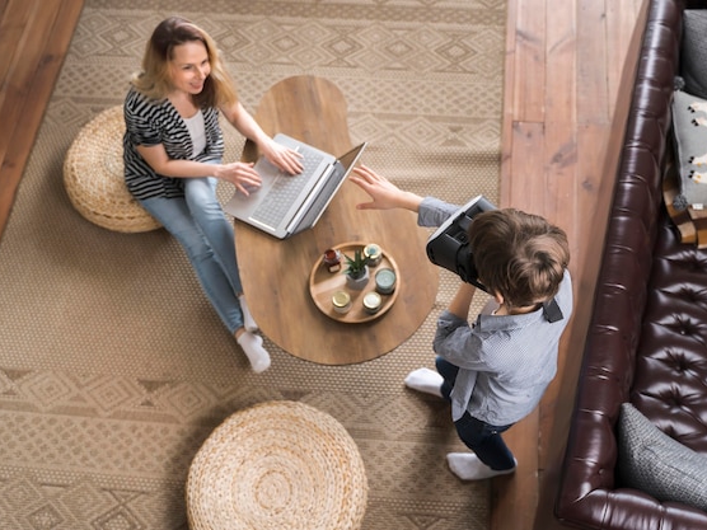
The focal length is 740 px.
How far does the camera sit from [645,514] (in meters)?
1.71

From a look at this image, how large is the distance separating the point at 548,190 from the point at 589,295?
3.03 feet

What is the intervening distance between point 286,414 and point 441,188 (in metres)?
1.19

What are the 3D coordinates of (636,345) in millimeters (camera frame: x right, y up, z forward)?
(843, -239, 2189)

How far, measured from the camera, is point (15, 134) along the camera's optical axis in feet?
10.7

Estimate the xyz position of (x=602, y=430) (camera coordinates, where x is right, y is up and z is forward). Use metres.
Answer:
(0.63, -0.42, 1.86)

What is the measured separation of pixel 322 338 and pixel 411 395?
594 mm

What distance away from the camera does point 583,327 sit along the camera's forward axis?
2.21 metres

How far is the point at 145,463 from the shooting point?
2.60 meters

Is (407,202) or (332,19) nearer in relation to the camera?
(407,202)

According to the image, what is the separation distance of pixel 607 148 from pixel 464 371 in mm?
1388

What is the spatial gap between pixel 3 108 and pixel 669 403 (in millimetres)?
2975

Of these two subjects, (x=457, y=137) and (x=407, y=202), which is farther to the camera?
(x=457, y=137)

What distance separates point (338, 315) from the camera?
7.40 feet

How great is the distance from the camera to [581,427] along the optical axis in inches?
73.6

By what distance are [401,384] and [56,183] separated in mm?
1688

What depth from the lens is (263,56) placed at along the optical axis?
3.42 meters

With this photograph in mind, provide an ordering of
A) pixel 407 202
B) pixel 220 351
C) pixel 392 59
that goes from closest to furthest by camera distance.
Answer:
pixel 407 202 < pixel 220 351 < pixel 392 59

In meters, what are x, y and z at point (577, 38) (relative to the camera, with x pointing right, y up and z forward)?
(1.04, 1.05, 3.40)

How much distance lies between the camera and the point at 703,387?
2.16 meters

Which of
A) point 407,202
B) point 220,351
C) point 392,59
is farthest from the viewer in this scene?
point 392,59

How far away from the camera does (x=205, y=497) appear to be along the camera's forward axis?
7.59 ft
